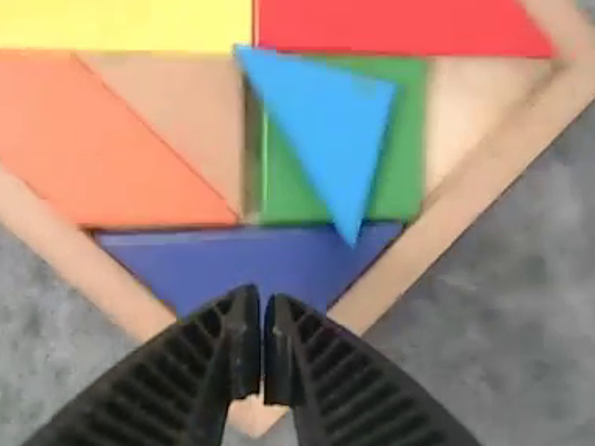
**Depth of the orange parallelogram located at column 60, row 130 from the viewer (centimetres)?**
It's 15 centimetres away.

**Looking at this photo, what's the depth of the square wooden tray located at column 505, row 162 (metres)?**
Looks like 0.17 metres.

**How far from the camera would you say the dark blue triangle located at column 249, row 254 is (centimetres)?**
Maybe 16 centimetres.

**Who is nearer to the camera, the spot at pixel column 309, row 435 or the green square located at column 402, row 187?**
The spot at pixel column 309, row 435, I think.

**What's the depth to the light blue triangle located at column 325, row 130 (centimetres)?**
Looks like 16 centimetres.

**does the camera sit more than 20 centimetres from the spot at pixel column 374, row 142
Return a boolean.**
False

